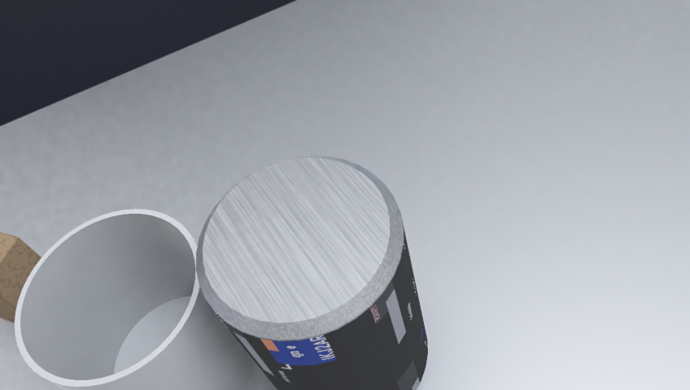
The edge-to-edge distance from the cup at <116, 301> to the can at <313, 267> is 9 mm.
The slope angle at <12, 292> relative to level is 90 deg.
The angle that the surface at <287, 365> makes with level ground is 90 deg.
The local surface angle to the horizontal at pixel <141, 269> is 88 deg.
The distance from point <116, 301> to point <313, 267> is 150 mm.
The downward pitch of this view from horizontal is 53 deg.
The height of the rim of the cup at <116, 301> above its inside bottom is 76 mm.
